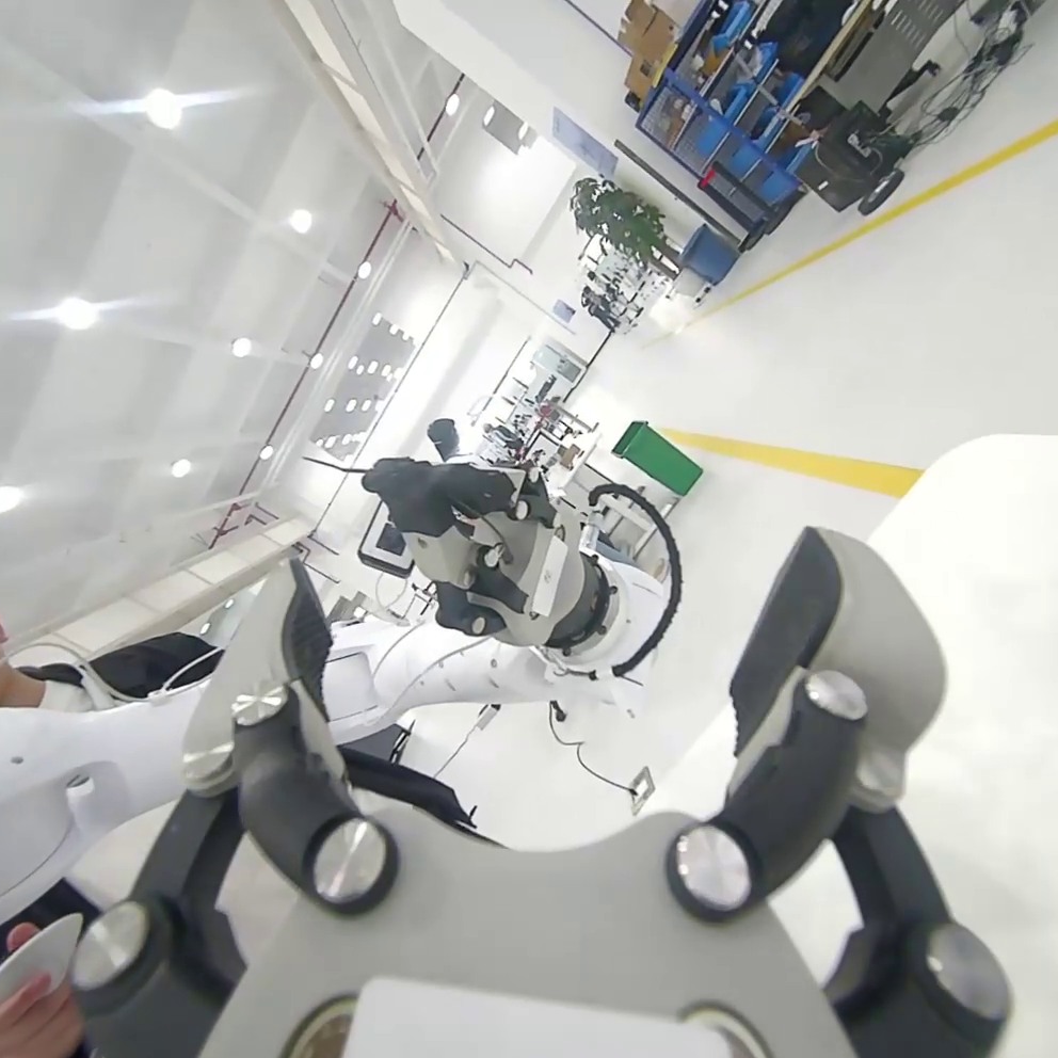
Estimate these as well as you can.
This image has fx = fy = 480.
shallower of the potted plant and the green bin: the green bin
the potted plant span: 1.35 meters
